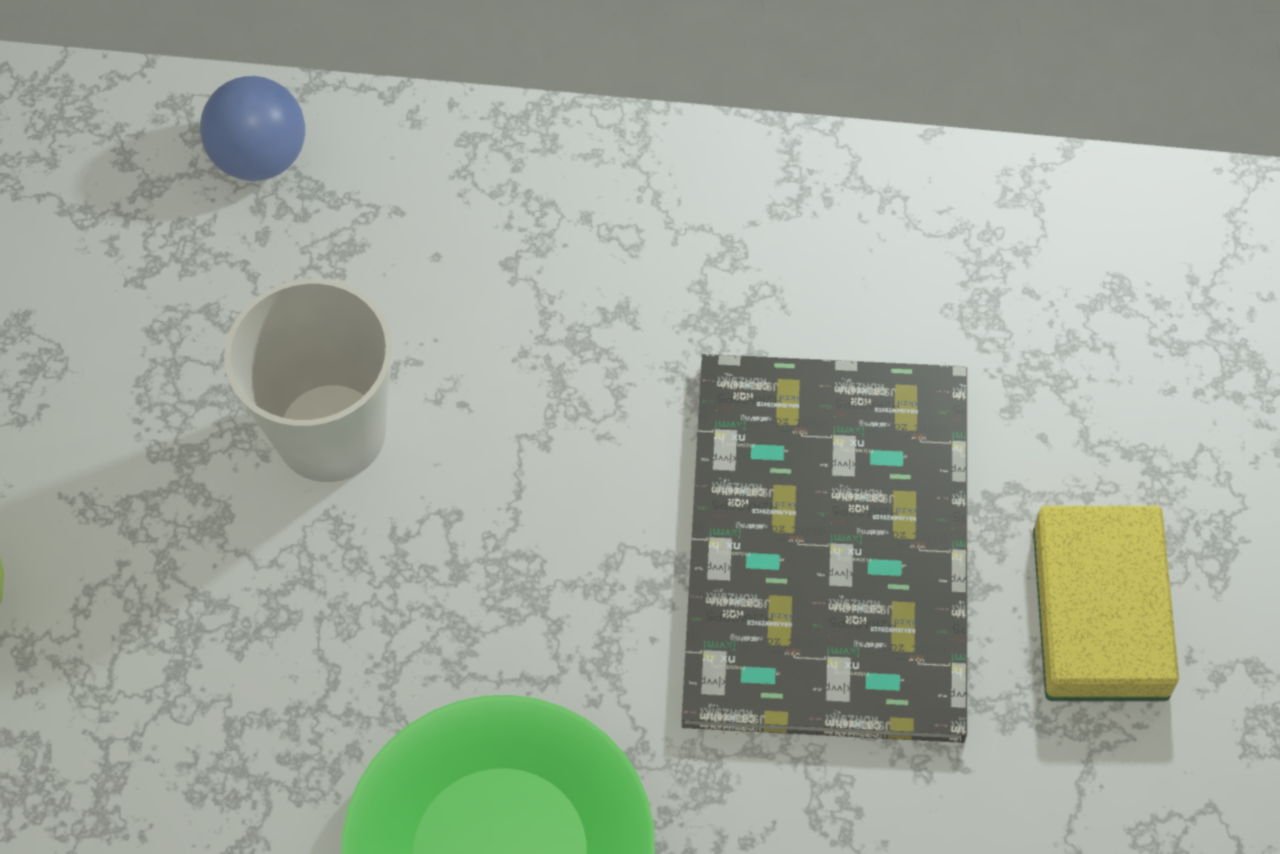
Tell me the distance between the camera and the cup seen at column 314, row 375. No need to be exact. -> I'd estimate 1.3 m.
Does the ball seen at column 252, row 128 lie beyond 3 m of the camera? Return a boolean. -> false
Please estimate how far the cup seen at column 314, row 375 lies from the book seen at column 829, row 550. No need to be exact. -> Looks like 0.3 m.
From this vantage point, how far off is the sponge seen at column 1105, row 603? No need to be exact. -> Roughly 1.2 m.
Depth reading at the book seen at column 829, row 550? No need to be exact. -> It's roughly 1.2 m from the lens.
